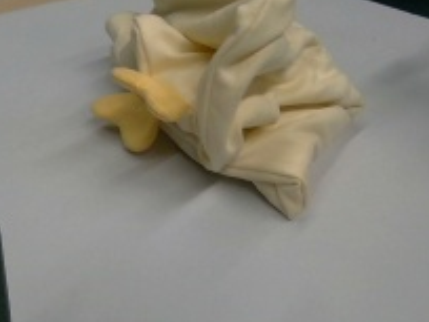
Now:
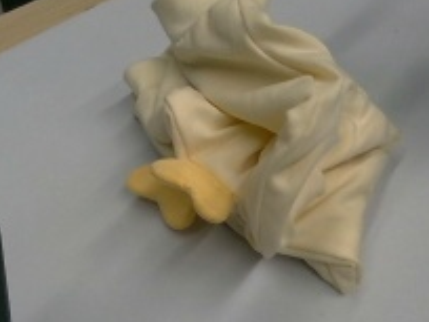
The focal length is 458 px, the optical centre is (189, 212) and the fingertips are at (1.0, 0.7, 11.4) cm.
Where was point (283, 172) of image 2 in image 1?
[231, 67]
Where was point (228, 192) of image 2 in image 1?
[183, 102]
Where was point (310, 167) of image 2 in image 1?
[257, 65]
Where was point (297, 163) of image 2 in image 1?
[245, 59]
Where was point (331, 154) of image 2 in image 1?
[287, 88]
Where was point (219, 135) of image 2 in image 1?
[182, 57]
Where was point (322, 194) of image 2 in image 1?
[275, 123]
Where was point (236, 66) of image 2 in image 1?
[203, 2]
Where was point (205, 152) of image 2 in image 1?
[166, 72]
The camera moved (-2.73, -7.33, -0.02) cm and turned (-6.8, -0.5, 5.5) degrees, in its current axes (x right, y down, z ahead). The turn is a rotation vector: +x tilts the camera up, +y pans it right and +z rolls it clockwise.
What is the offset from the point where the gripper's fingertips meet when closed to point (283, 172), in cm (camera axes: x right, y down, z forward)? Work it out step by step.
Match in image 1: (231, 67)
Lens distortion: small
Without the rotation = (231, 67) rotated by (6.8, 0.5, -5.5) degrees = (220, 1)
Shift in y = 1 − 172 = -171 px
Pixels from centre = 1 − 212 = -211 px
Depth = (focal length × move down − pixels from centre × move ahead) ÷ shift = (458 × (-7.33) − (-211) × (-0.02)) ÷ (-171) = (-3357.14 − 4.22) ÷ (-171) = -3361.36 ÷ (-171) = 19.7 cm
Right of the camera = (x − centre x) × depth ÷ focal length = (283 − 189) × 19.7 ÷ 458 = 4.0 cm
Down from the camera = (y − centre y) × depth ÷ focal length = (172 − 212) × 19.7 ÷ 458 = -1.7 cm
Offset = (right, down, depth) − fingertips = (4.0, -1.7, 19.7) − (1.0, 0.7, 11.4) = (3.0, -2.4, 8.3) cm
Would closing now pinch that exact spot? no
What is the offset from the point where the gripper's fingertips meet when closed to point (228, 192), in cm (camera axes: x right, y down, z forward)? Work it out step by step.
Match in image 1: (183, 102)
Lens distortion: small
Without the rotation = (183, 102) rotated by (6.8, 0.5, -5.5) degrees = (173, 44)
Shift in y = 44 − 192 = -148 px
Pixels from centre = 44 − 212 = -168 px
Depth = (focal length × move down − pixels from centre × move ahead) ÷ shift = (458 × (-7.33) − (-168) × (-0.02)) ÷ (-148) = (-3357.14 − 3.36) ÷ (-148) = -3360.5 ÷ (-148) = 22.7 cm
Right of the camera = (x − centre x) × depth ÷ focal length = (228 − 189) × 22.7 ÷ 458 = 1.9 cm
Down from the camera = (y − centre y) × depth ÷ focal length = (192 − 212) × 22.7 ÷ 458 = -1.0 cm
Offset = (right, down, depth) − fingertips = (1.9, -1.0, 22.7) − (1.0, 0.7, 11.4) = (0.9, -1.7, 11.3) cm
Would closing now pinch that exact spot? no
